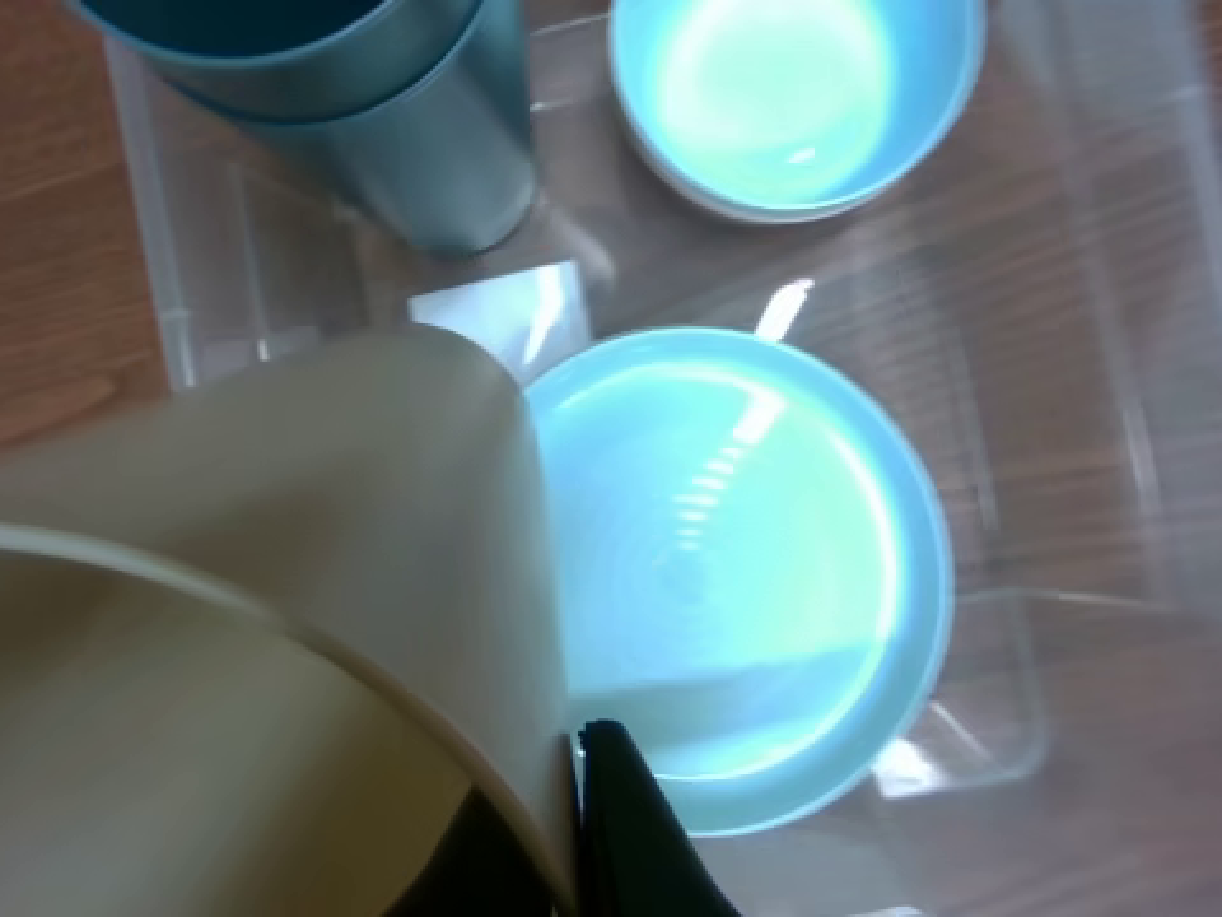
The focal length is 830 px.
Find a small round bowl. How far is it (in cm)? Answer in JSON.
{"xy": [749, 518], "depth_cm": 32.4}
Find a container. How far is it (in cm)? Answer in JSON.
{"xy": [1116, 778], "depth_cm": 33.0}
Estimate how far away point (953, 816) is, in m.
0.335
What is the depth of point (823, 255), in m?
0.340
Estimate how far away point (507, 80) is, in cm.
22.1
